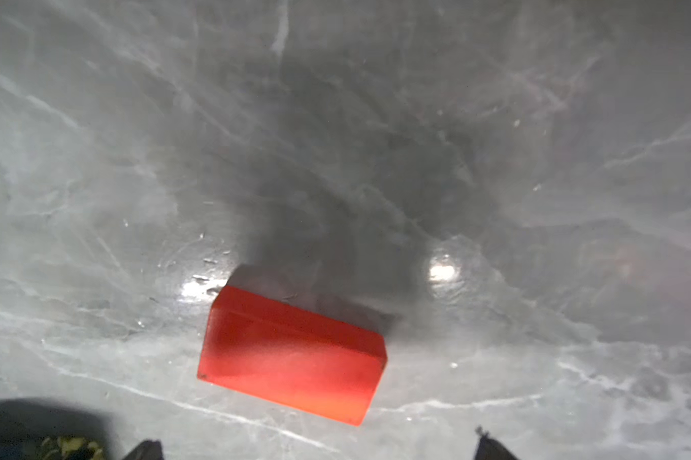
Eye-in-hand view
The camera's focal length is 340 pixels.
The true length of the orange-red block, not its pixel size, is 2 in.
